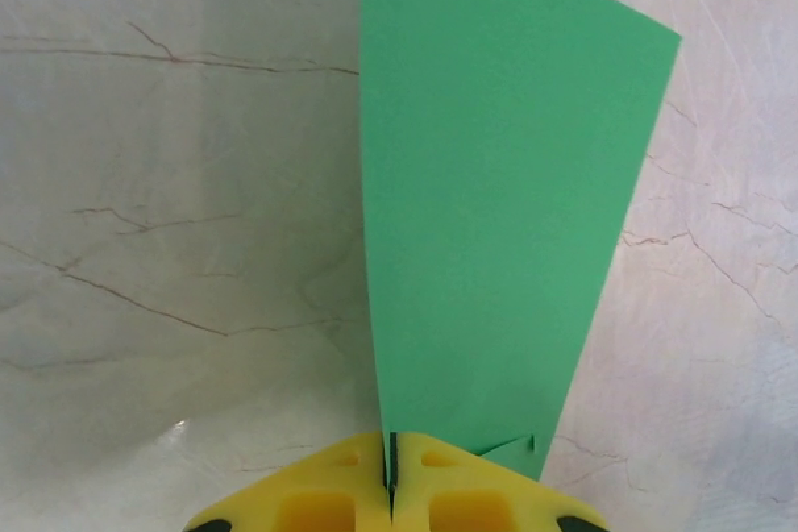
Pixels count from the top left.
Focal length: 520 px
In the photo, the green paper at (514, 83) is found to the right of the gripper.
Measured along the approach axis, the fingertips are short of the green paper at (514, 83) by 67 mm.
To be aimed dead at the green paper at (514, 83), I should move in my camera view up.
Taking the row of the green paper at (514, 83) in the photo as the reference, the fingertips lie below it.
